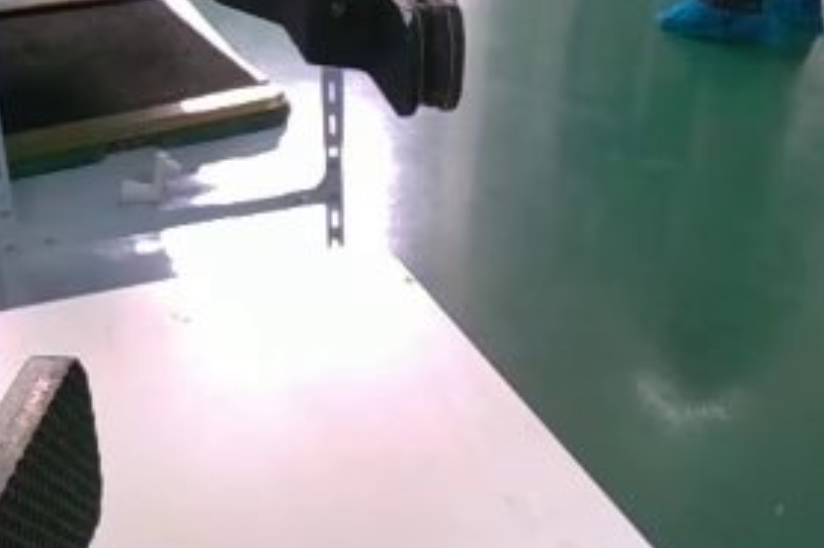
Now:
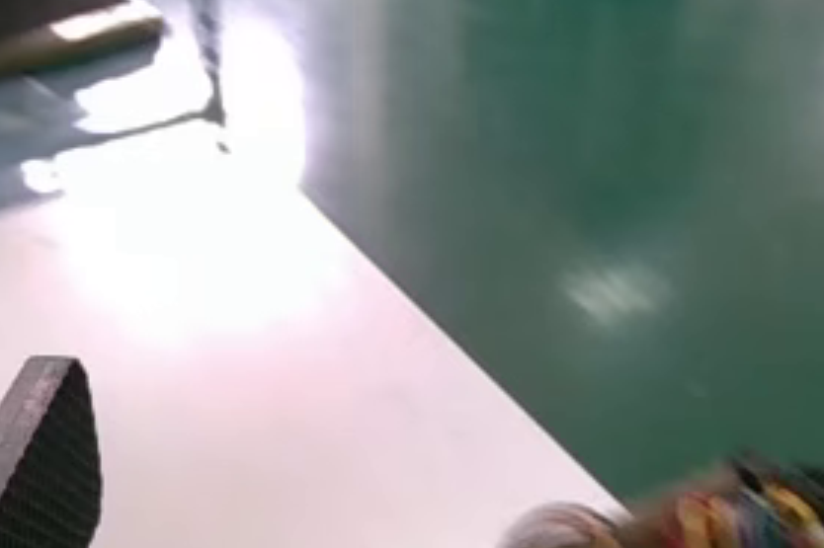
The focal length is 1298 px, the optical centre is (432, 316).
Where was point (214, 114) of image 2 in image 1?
[331, 198]
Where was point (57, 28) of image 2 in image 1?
[188, 102]
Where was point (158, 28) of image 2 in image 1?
[282, 108]
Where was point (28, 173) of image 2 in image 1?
[148, 239]
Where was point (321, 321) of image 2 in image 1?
[442, 420]
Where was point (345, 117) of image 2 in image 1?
[448, 206]
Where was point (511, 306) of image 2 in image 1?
[598, 406]
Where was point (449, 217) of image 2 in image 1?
[542, 312]
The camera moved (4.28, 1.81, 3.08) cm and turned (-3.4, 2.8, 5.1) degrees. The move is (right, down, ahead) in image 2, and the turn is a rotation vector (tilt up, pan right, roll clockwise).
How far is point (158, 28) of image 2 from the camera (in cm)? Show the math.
In image 1: (282, 108)
Lens distortion: small
With the camera's turn undone = (282, 108) rotated by (3.4, -2.8, -5.1) degrees = (194, 44)
Disparity in x = 194 - 158 = 36 px
Pixels from centre = 194 - 432 = -238 px
Depth = (focal length · move right - pixels from centre · move ahead) / disparity = (1298 · 4.28 - (-238) · 3.08) / 36 = (5555.44 - (-733.04)) / 36 = 6288.48 / 36 = 174.7 cm
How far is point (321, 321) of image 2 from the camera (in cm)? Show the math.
In image 1: (442, 420)
Lens distortion: small
With the camera's turn undone = (442, 420) rotated by (3.4, -2.8, -5.1) degrees = (384, 344)
Disparity in x = 384 - 321 = 63 px
Pixels from centre = 384 - 432 = -48 px
Depth = (focal length · move right - pixels from centre · move ahead) / disparity = (1298 · 4.28 - (-48) · 3.08) / 63 = (5555.44 - (-147.84)) / 63 = 5703.28 / 63 = 90.5 cm
